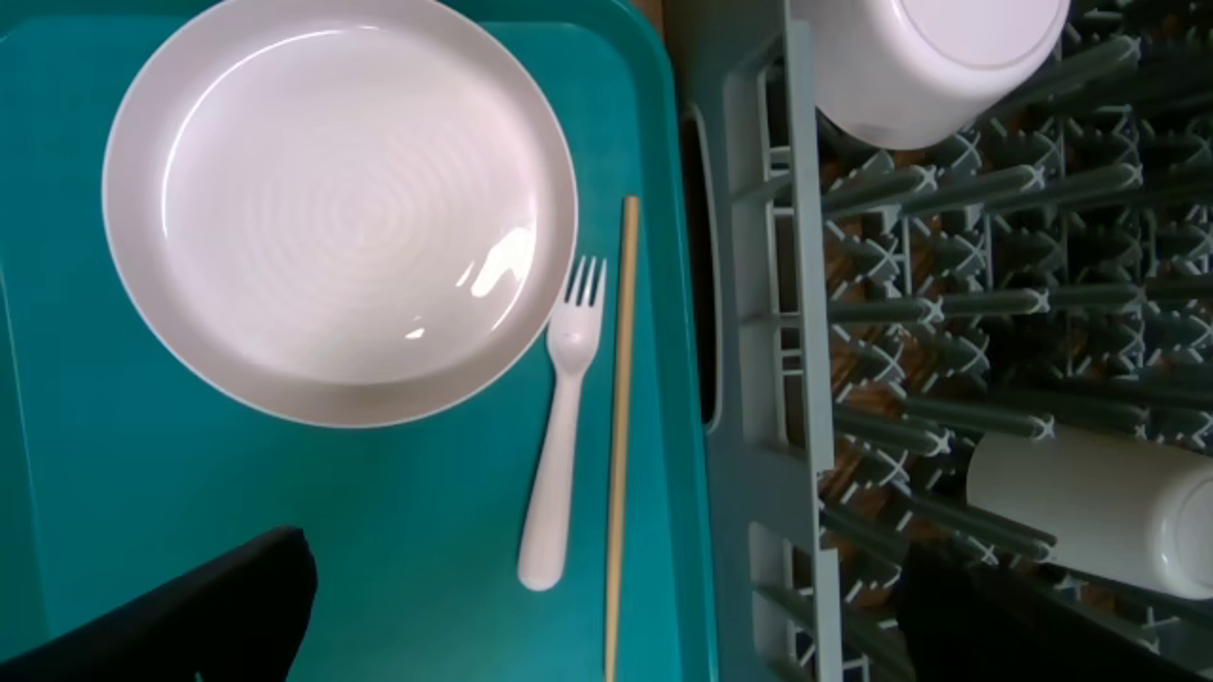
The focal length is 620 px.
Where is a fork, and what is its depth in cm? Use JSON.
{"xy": [575, 328], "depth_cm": 29.2}
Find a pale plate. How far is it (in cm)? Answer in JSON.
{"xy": [338, 188], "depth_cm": 26.9}
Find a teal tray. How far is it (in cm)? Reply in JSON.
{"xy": [148, 472], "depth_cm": 26.0}
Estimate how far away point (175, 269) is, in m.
0.252
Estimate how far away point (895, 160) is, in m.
0.313
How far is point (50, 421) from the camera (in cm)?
25.1
